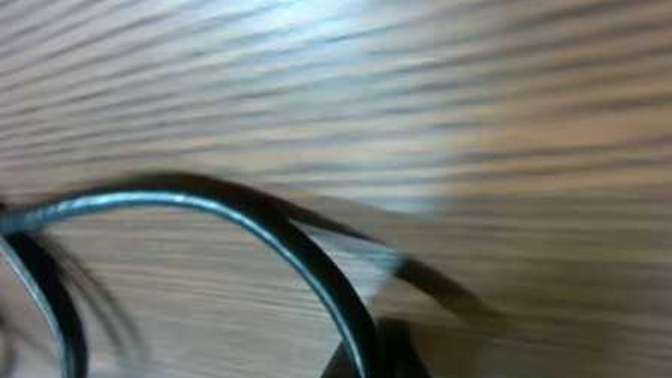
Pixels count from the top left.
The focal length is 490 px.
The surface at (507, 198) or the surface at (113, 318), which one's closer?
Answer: The surface at (507, 198).
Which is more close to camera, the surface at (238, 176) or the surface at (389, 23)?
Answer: The surface at (389, 23).
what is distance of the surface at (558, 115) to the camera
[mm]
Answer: 58 millimeters.
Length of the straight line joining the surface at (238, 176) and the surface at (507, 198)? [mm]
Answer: 50 millimeters.
